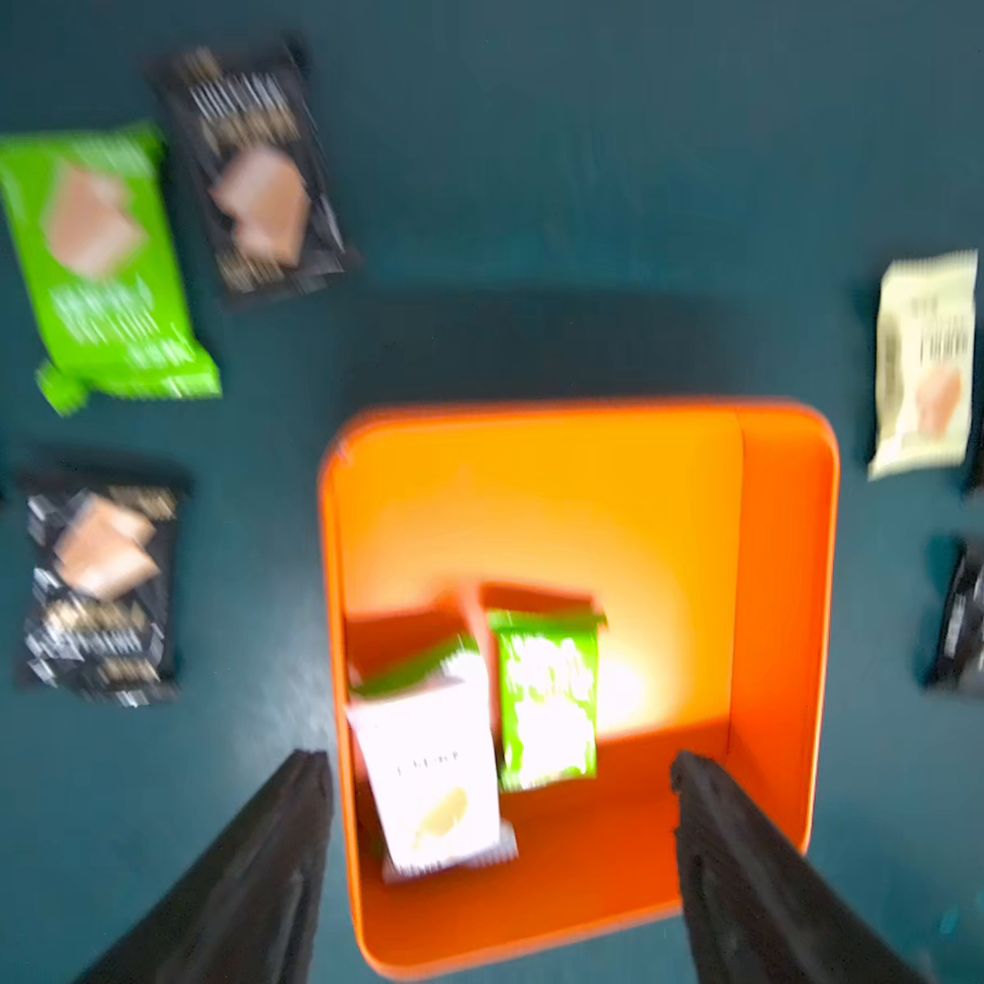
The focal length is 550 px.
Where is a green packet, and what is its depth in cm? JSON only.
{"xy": [81, 182], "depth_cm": 17.6}
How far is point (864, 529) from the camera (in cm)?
27.7
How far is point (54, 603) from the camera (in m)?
0.19
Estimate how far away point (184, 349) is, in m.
0.19
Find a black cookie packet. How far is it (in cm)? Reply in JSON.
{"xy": [103, 524], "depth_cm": 18.8}
